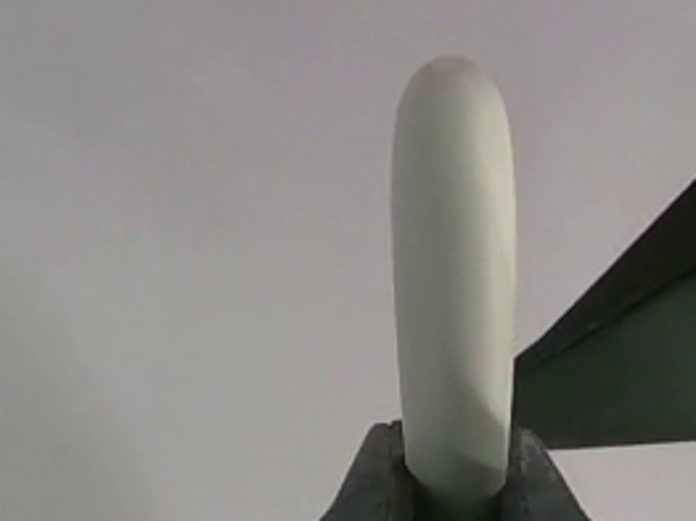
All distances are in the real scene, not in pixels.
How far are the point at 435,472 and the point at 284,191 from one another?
0.523 metres

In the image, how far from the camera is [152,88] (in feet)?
2.062

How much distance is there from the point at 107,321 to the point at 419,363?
54.3cm

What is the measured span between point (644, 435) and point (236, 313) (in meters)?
0.438

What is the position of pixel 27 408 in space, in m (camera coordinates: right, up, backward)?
(-0.190, -0.089, -0.640)

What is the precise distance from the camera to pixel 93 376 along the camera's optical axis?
641 mm

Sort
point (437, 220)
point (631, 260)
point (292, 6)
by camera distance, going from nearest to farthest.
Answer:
point (437, 220) < point (631, 260) < point (292, 6)

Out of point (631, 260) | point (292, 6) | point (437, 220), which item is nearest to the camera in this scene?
point (437, 220)

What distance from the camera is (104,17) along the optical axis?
0.624 metres

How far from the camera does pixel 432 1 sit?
0.632 meters

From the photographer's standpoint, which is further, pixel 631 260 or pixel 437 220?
pixel 631 260

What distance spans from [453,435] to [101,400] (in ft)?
1.808

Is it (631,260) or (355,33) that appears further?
(355,33)

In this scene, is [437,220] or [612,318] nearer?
[437,220]

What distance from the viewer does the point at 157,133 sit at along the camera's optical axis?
631mm

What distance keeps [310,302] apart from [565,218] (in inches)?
6.62

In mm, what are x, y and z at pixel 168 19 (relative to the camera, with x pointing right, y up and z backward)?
(-102, 139, -626)

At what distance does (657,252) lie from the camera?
0.201 meters

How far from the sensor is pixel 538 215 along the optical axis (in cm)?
64.7

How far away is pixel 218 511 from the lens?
65.1 centimetres

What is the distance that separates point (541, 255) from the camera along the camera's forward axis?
650 mm

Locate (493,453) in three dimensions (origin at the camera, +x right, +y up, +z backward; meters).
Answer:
(0.017, -0.023, -0.121)
